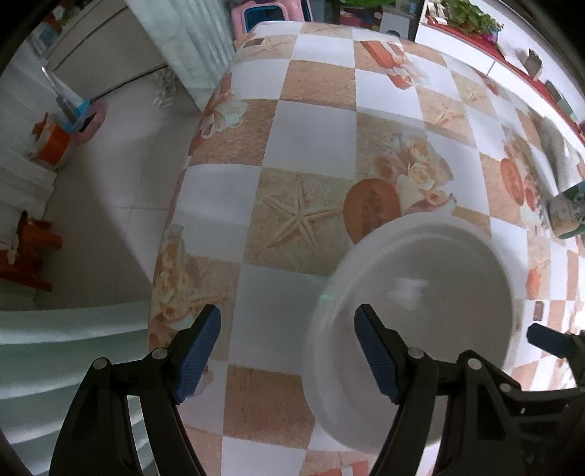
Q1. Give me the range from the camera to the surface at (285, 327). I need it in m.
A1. 0.130

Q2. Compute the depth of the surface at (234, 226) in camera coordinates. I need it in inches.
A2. 5.6

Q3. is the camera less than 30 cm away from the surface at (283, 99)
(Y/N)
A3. Y

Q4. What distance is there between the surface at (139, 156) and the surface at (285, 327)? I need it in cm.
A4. 117.8

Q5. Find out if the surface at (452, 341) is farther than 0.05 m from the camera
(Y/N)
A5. Y

